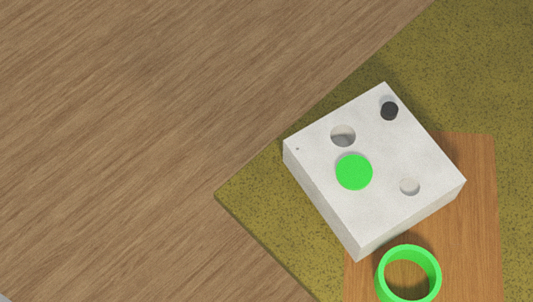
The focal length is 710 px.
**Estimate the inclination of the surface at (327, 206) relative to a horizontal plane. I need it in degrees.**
89

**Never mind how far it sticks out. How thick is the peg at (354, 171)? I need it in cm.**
5.5

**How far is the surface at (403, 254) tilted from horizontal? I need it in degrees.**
90

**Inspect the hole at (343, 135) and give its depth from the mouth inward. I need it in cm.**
4.0

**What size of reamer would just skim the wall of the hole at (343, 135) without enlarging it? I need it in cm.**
4.0

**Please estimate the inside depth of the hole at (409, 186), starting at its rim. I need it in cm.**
1.2

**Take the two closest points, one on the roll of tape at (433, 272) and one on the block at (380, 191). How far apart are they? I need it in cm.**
2.0

